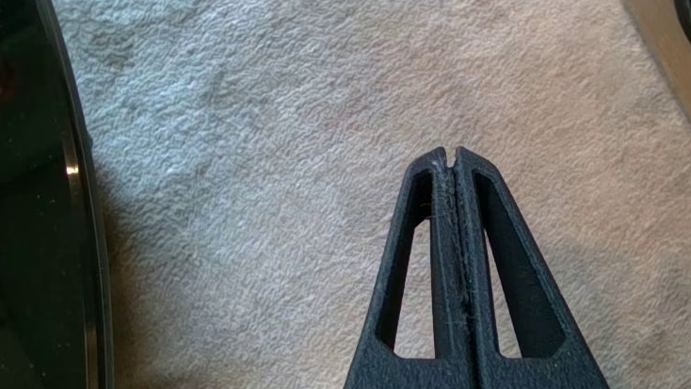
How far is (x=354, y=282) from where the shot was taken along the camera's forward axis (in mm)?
651

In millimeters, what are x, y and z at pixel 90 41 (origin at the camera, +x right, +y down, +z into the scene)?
(-269, -161, 683)

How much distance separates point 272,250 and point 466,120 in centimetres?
24.7

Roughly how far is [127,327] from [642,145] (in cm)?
57.6

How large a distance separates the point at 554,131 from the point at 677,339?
258 mm

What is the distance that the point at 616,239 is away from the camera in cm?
63.6

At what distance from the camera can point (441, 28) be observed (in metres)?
0.661

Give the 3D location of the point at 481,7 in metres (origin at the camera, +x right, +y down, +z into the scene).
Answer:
(0.148, -0.201, 0.660)

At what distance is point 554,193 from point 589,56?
0.154m

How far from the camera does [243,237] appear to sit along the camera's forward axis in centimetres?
65.9

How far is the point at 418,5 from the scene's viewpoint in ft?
2.178

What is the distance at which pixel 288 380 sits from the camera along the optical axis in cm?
64.6

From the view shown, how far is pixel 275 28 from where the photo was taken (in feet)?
2.202

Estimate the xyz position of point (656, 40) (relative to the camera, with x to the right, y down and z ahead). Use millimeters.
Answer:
(340, -168, 648)

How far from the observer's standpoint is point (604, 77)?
2.125 feet

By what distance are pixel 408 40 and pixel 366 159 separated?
13.6cm

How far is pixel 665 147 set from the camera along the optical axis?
0.639m

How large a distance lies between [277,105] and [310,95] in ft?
0.120
